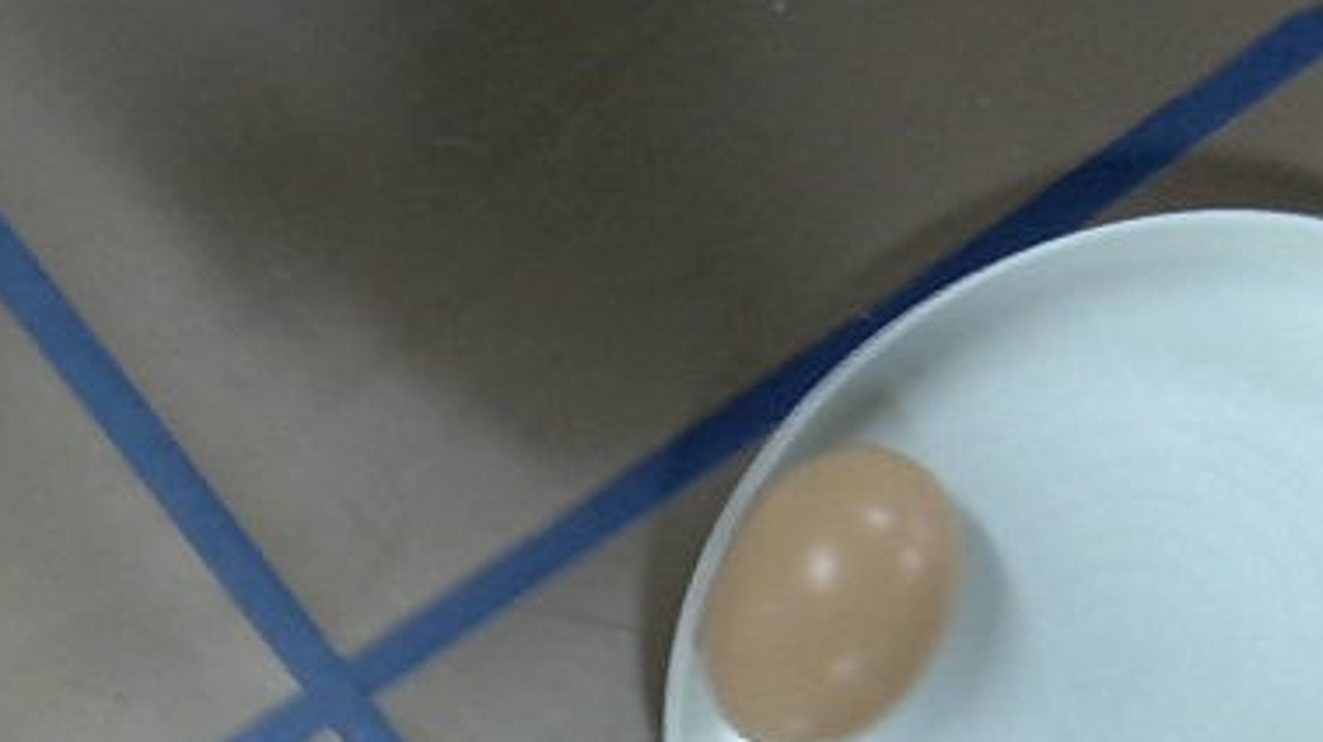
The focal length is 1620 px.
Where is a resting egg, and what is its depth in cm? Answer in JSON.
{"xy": [827, 603], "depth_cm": 29.0}
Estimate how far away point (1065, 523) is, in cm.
29.9
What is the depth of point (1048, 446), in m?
0.29
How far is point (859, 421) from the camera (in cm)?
29.2
